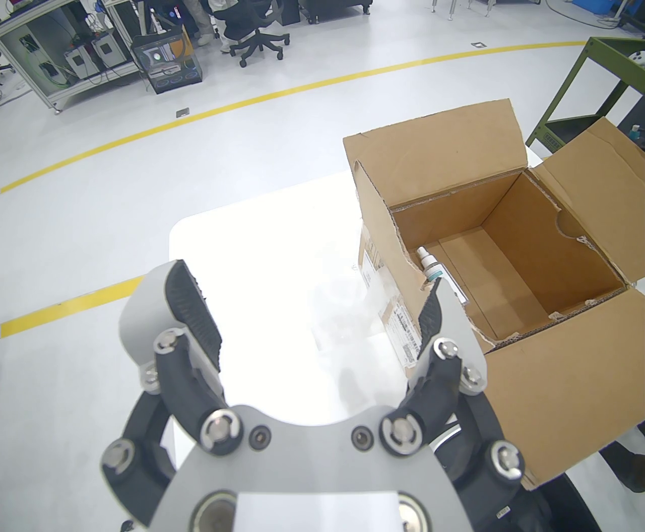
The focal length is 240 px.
I want the one farther from the camera, the spot at x=260, y=201 or the spot at x=388, y=129.
I think the spot at x=260, y=201.
Find the distance between the spot at x=524, y=255 and the camera. Measure in mm.
Roughly 445mm from the viewpoint.
What is the Euclidean distance between the spot at x=388, y=129 and the spot at x=187, y=113? Measure in mm.
Just about 2291mm.
